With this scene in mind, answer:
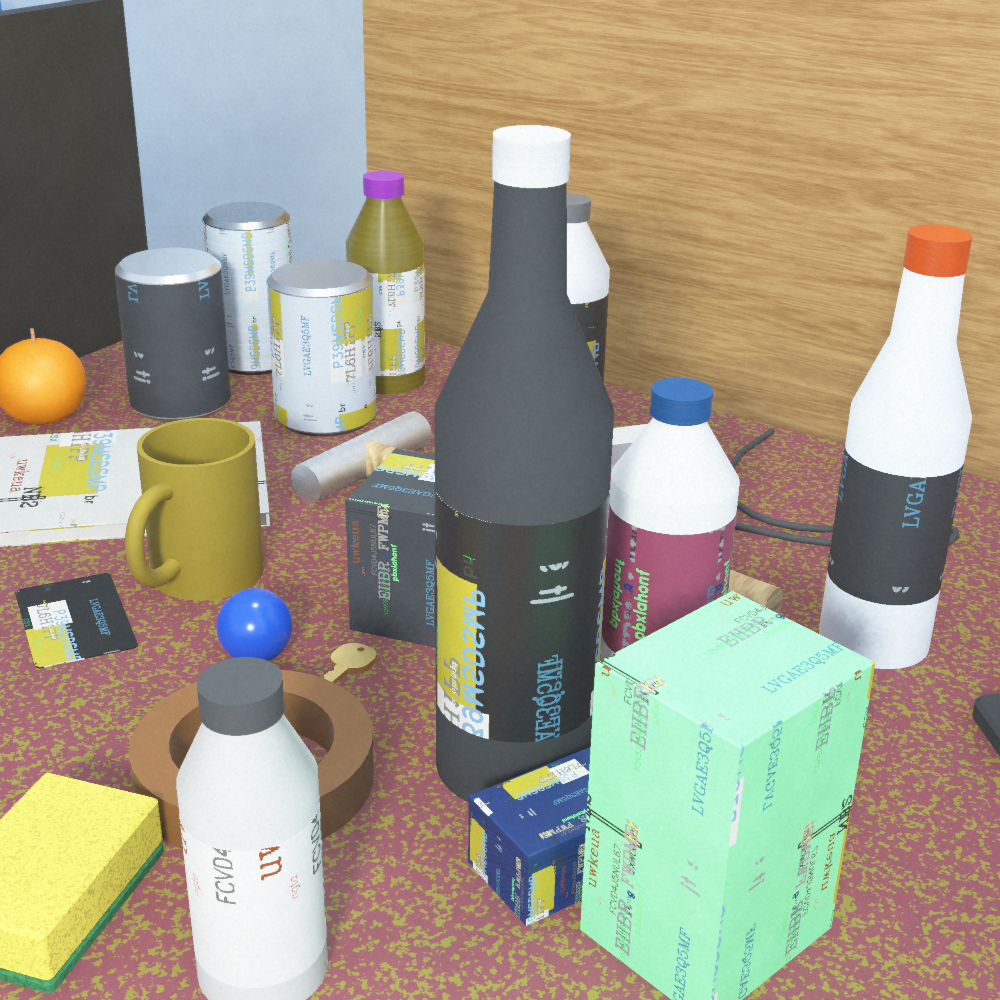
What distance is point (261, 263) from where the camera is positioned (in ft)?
3.496

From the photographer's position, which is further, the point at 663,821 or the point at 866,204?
the point at 866,204

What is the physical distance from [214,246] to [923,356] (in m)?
0.576

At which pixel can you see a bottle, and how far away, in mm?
(520, 495), 574 mm

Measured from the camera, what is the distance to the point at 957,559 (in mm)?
867

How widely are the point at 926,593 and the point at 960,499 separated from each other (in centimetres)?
21.8

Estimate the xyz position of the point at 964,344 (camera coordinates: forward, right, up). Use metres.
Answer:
(1.153, 0.379, 0.127)

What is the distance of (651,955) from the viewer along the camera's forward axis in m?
0.552

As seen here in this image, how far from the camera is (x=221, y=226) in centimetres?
105.3

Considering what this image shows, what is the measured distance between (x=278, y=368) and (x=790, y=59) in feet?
1.613

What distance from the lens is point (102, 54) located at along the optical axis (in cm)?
123.3

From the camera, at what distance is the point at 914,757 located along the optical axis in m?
0.691

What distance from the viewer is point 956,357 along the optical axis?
698 millimetres

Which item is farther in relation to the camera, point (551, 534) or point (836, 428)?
point (836, 428)

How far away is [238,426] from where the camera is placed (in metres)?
0.819

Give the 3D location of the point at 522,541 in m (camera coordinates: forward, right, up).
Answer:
(0.584, 0.009, -0.017)

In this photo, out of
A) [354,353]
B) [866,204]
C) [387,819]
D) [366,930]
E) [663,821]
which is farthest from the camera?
[866,204]

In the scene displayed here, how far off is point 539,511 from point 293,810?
6.18 inches
